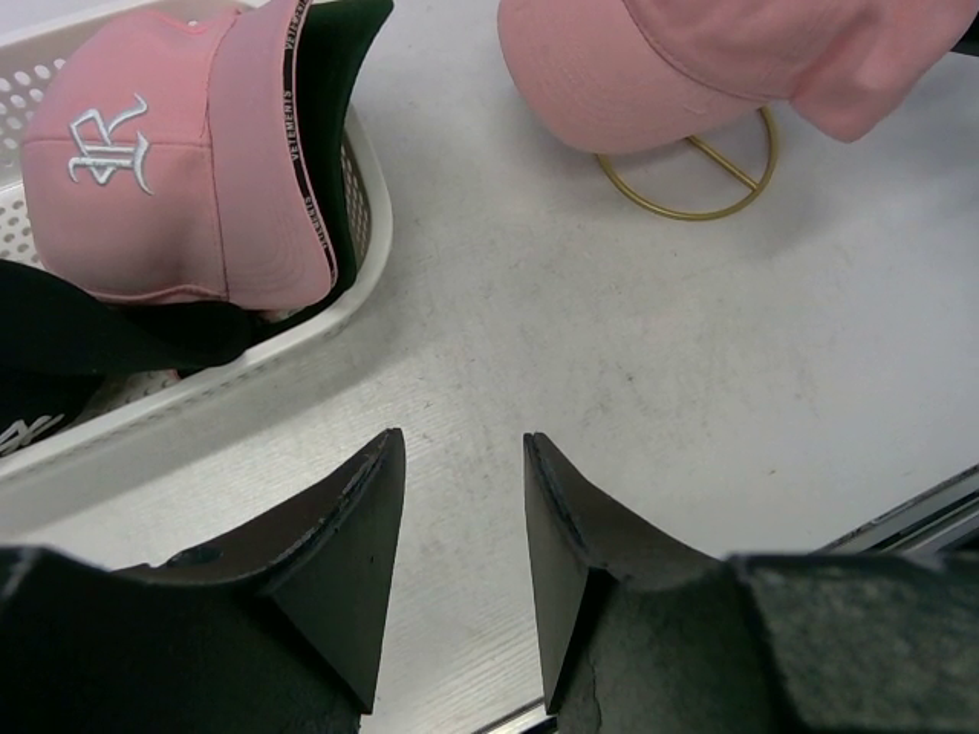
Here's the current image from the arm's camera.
Query: Measuring the pink hat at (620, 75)'s sideways offset from the gripper along the camera's right-to-left axis, is it negative or positive?
Result: Negative
Query: If the camera image were mistakenly flipped horizontally, would the pink hat appear to the right or left of the gripper?
Result: Left
